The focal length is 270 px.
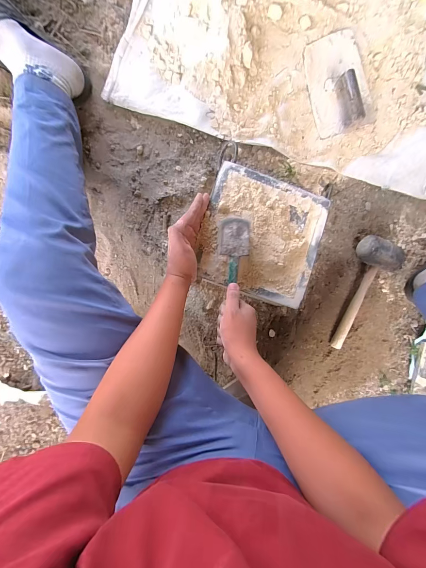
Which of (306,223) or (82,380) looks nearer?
(82,380)

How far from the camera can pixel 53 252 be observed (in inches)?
15.59

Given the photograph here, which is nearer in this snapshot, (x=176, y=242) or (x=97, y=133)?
(x=176, y=242)

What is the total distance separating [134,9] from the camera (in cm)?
60.7

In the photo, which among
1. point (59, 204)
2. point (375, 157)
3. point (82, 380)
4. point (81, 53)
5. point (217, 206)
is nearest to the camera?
point (82, 380)

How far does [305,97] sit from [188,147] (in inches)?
12.41

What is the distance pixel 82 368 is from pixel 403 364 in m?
0.775

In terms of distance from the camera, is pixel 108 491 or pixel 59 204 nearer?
pixel 108 491

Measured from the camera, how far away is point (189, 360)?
48.2 cm

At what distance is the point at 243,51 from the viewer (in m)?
0.613

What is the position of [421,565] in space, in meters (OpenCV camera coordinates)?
(0.154, 0.208, 0.199)

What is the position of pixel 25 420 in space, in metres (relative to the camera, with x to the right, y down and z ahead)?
(-0.428, 0.311, 0.619)

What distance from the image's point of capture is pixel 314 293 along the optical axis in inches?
27.08

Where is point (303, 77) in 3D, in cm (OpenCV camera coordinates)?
(22.1, -50.0, 65.6)

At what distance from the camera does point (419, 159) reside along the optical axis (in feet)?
2.252

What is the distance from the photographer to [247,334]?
44.6 cm

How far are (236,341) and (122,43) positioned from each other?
0.693 m

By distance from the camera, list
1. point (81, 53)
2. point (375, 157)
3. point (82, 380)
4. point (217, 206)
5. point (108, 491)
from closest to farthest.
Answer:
point (108, 491) → point (82, 380) → point (217, 206) → point (81, 53) → point (375, 157)

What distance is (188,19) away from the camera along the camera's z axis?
2.017 feet

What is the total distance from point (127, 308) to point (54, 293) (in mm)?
114

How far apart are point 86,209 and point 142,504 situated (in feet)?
1.494

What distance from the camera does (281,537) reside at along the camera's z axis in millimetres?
201

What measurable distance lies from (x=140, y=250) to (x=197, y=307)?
19.4cm
